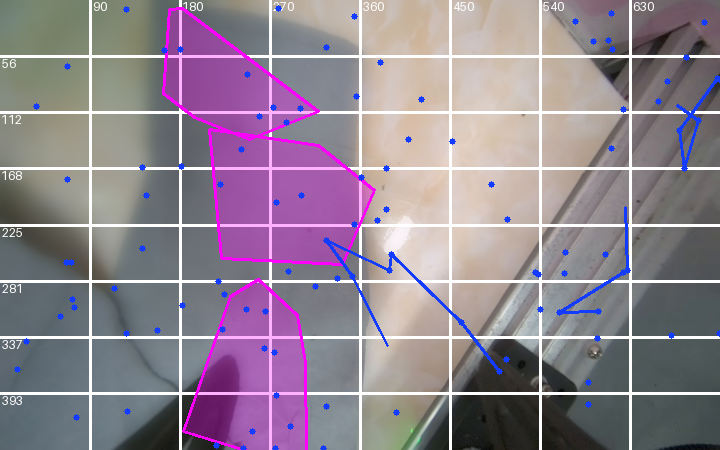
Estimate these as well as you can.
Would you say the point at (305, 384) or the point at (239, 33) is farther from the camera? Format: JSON {"result": "point at (305, 384)"}
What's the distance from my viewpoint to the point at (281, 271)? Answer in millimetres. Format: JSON {"result_mm": 129}
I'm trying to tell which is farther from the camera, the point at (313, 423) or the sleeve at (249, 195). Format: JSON {"result": "point at (313, 423)"}
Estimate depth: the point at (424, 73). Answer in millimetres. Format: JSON {"result_mm": 136}
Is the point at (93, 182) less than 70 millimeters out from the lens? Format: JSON {"result": false}
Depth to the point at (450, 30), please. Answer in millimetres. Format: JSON {"result_mm": 135}
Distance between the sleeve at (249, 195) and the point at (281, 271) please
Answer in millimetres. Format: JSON {"result_mm": 39}
